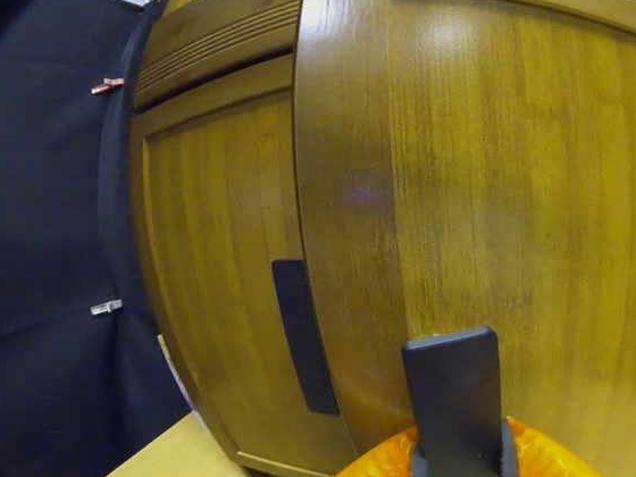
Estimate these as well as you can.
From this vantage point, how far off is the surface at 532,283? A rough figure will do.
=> Estimated at 12 centimetres.
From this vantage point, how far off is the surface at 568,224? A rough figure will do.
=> Estimated at 11 centimetres.
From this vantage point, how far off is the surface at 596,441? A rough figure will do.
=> Estimated at 12 centimetres.
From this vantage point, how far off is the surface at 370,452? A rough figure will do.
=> Estimated at 11 centimetres.
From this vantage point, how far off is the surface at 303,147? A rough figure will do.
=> Estimated at 11 centimetres.
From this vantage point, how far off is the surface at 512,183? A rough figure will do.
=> Estimated at 12 centimetres.
